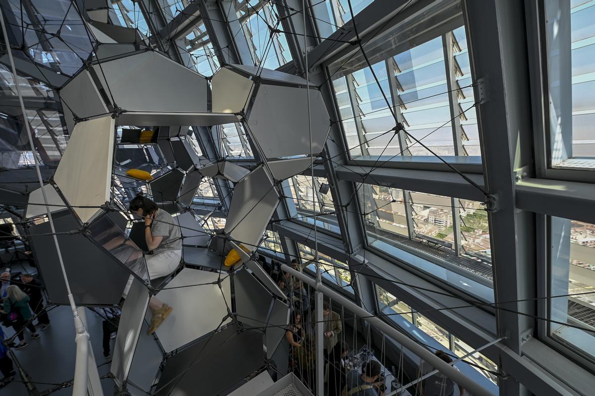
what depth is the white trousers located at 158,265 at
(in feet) about 10.7 ft
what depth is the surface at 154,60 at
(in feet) about 10.9 ft
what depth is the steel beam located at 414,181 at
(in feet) about 14.2 ft
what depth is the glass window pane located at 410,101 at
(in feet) about 14.9 ft
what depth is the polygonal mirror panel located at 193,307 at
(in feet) about 11.5 ft
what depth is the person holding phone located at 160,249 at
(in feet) about 11.2 ft
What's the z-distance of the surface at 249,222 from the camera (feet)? about 11.7 ft
